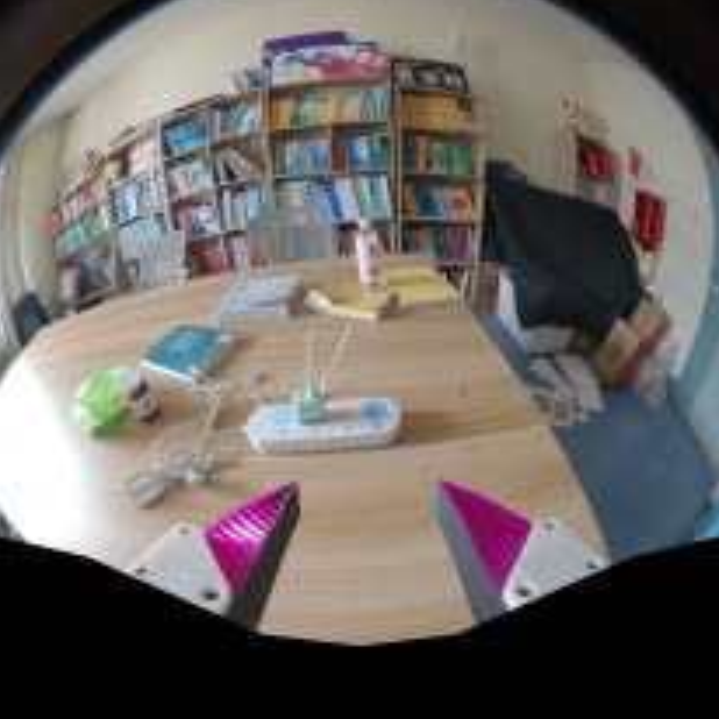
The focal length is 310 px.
Input: Which is closer: the green charger at (x=312, y=403), the round wooden table at (x=389, y=504)?
Output: round wooden table
Input: What distance is there between the teal book at (x=190, y=350) and the green charger at (x=312, y=403)? In cm, please. A rough figure will do.
Output: 42
Input: For the teal book at (x=190, y=350) and the white power strip at (x=329, y=424), whose distance to the camera is larger?
Output: teal book
Input: Estimate how far from the lens the yellow folder at (x=413, y=291) is. In cm, please. A rough figure will do.
Output: 84
Input: Straight-line distance, the yellow folder at (x=413, y=291) to the round wooden table at (x=389, y=504)? In cm, please. A rough figure will do.
Output: 62
Input: How far off is the black cloth at (x=563, y=260) from whoever took this picture? In cm, please. A rough figure will do.
Output: 166
Input: How far is it from the white power strip at (x=329, y=424) over to the black cloth at (x=563, y=260)? In cm, please. A rough figure will do.
Output: 204
Input: Which one is closer to the lens, the spot at (x=256, y=340) or the spot at (x=200, y=246), in this image?
Output: spot at (x=256, y=340)
